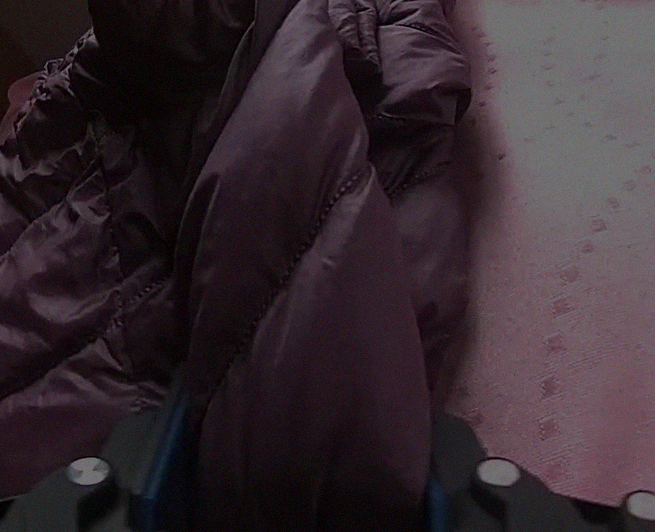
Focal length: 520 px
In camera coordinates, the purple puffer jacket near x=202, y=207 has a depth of 101 millimetres.
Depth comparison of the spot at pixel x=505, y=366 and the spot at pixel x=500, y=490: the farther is the spot at pixel x=505, y=366.
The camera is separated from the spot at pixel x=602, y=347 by 106 millimetres.
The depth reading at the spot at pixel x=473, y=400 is 119 millimetres.
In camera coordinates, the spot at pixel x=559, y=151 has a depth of 138 millimetres.
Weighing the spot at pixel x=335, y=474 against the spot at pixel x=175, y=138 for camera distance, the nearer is the spot at pixel x=335, y=474.
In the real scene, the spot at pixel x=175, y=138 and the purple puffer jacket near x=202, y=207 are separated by 44 millimetres, point to point.
